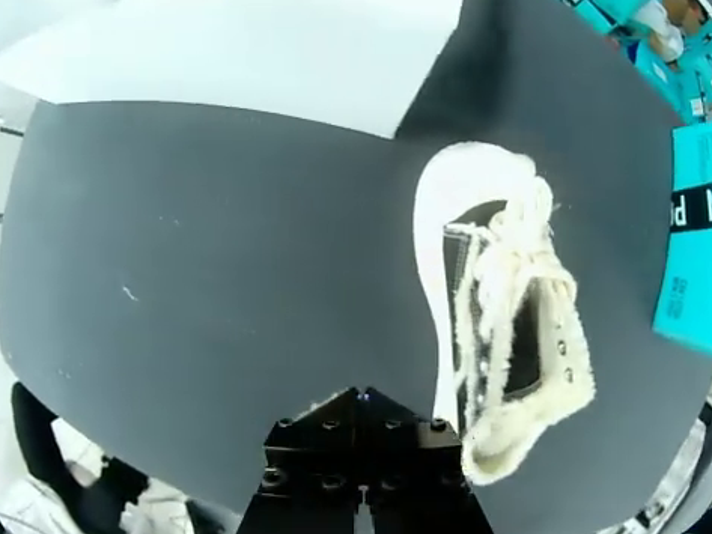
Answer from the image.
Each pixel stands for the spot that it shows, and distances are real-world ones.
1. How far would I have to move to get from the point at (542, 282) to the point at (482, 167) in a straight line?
7.8 centimetres.
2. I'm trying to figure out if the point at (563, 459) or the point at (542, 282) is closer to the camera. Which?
The point at (542, 282).
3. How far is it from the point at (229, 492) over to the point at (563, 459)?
38.2 centimetres.
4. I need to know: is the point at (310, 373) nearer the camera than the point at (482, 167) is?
No.
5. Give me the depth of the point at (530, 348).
16.5 centimetres.
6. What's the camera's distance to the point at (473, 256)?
17.2 centimetres.
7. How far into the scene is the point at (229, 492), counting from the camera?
23.8 centimetres.
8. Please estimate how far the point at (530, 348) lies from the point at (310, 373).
15.9 centimetres.
